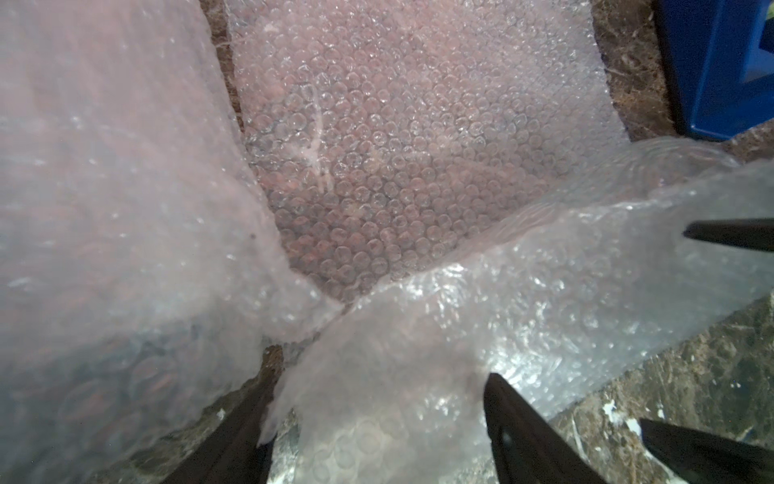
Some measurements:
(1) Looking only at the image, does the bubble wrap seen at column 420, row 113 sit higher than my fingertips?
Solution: Yes.
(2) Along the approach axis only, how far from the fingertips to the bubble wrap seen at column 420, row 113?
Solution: About 14.0 cm.
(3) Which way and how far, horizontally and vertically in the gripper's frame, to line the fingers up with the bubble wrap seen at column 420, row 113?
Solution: Right by 2.8 cm / up by 7.3 cm.
